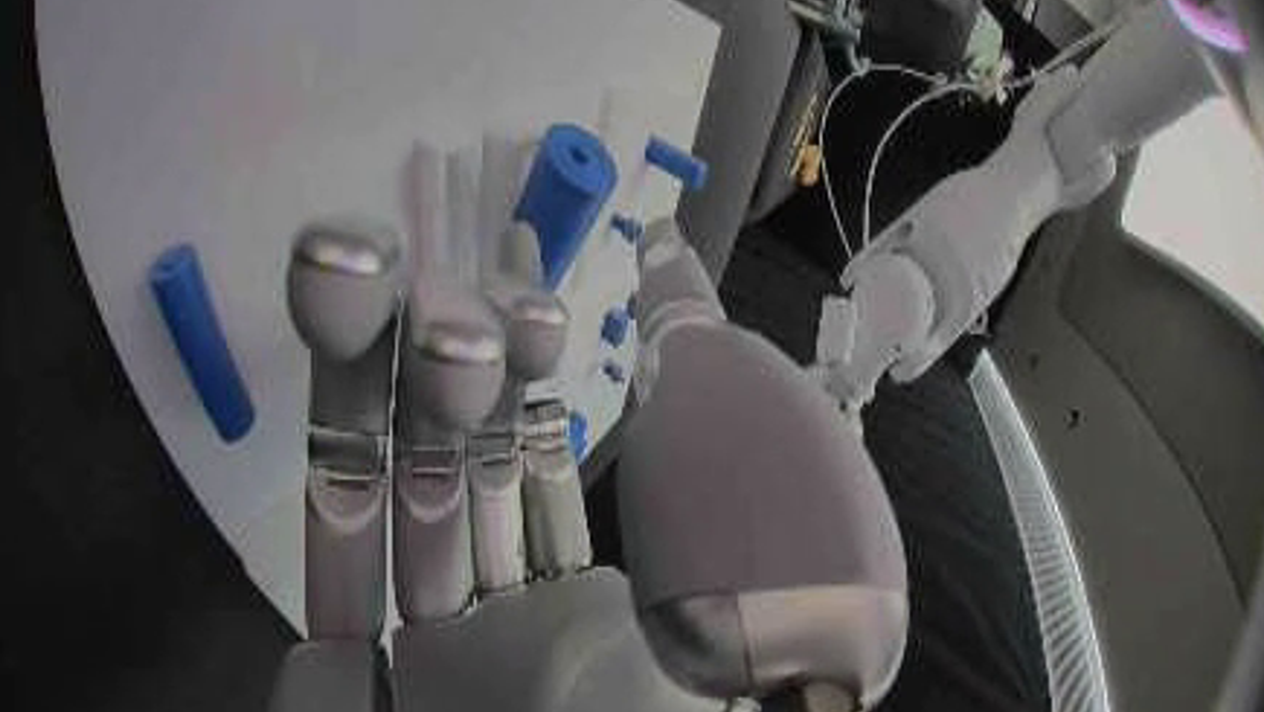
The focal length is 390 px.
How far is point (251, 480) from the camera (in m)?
0.118
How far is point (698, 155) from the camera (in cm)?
35.2
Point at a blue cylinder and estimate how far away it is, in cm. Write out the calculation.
Pixel: (559, 199)
Edges: (524, 186), (596, 222)
Size in pixels = √((596 − 524)² + (222 − 186)²) = 80 px
Real size ≈ 3.3 cm
Depth = focal length × real size / size in pixels = 390 × 3.3 / 80 = 16.1 cm
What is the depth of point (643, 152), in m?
0.253
